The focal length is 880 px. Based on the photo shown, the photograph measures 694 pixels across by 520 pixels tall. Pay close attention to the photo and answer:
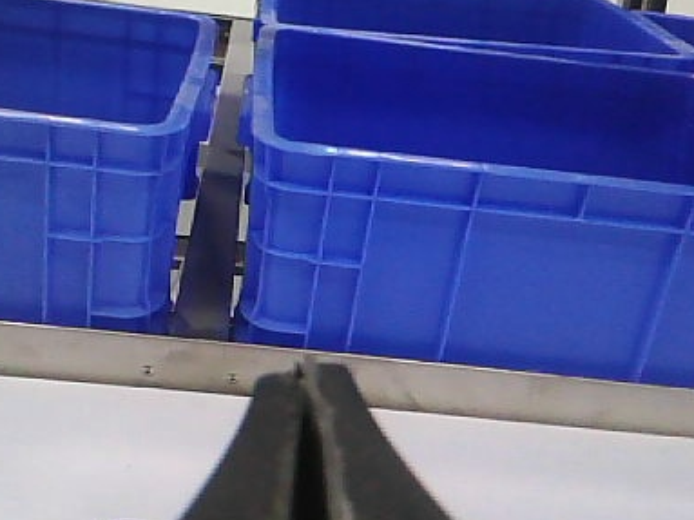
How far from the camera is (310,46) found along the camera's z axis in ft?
2.641

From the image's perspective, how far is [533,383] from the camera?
24.30 inches

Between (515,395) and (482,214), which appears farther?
(515,395)

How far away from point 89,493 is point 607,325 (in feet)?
1.143

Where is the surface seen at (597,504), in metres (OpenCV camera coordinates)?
(0.145, 0.141, 0.540)

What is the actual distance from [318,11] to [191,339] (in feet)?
2.077

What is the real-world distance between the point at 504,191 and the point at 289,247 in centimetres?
14.1

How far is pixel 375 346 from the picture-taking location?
612mm

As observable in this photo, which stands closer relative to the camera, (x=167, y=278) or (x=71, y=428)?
(x=71, y=428)

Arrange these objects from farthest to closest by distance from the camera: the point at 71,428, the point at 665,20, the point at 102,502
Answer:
the point at 665,20, the point at 71,428, the point at 102,502

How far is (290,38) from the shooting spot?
2.626 ft

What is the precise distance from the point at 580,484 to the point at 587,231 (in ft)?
0.509

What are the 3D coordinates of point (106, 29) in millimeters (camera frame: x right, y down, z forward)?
(-219, -209, 786)

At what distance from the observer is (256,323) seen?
59.8 cm

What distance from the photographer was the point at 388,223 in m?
0.566

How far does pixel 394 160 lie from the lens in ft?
1.784

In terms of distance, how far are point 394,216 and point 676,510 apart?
238 millimetres

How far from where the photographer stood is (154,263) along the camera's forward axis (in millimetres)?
584

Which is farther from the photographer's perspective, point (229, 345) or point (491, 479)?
point (229, 345)

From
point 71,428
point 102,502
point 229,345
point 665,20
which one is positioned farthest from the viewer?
point 665,20

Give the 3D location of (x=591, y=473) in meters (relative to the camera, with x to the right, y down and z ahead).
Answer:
(0.150, 0.131, 0.572)

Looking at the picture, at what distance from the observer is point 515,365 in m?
0.625

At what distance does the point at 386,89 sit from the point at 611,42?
346 millimetres
